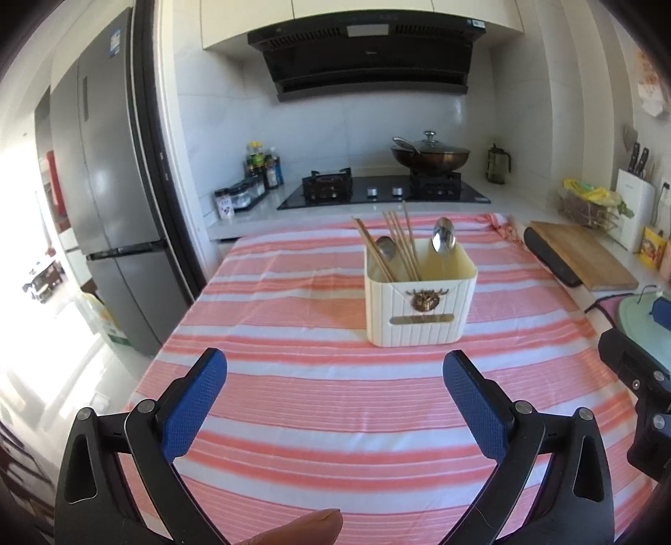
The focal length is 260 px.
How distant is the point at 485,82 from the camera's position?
85.6 cm

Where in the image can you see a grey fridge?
(109,168)

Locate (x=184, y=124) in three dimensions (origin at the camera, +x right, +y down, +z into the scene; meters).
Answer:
(-0.500, -0.514, 0.654)

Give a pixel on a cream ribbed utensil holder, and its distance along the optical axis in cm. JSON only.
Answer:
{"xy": [420, 310], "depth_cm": 34.4}

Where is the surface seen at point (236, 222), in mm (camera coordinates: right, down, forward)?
(-334, -191, 840)

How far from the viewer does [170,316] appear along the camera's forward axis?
3.468ft

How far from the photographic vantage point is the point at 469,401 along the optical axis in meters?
0.080

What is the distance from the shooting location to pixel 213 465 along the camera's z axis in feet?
0.795

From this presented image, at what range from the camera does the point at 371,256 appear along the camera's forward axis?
420mm

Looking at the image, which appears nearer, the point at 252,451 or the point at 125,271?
the point at 252,451

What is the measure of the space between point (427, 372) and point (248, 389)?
26.7 cm

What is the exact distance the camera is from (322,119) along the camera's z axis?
110.8 centimetres

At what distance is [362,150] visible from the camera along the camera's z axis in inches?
46.32

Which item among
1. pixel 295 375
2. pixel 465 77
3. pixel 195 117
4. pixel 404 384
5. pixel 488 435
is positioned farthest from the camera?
pixel 465 77

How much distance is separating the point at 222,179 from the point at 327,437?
3.227 ft

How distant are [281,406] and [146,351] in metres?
1.573

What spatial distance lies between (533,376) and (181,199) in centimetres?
100.2

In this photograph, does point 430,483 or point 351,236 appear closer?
point 430,483

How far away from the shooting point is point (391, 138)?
112.3 cm

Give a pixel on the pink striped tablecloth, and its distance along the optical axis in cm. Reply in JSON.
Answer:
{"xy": [294, 403], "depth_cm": 32.8}
